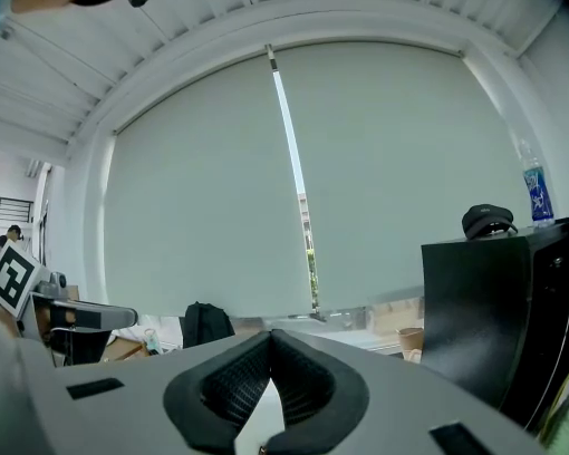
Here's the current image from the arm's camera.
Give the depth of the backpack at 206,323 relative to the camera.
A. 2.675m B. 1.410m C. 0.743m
C

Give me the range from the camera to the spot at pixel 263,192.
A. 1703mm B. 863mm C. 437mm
B

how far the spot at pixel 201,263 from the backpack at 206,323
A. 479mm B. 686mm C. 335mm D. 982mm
C

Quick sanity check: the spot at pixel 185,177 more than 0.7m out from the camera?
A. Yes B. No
A

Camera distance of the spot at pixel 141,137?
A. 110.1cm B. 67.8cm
A

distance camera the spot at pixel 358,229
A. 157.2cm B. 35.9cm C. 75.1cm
C

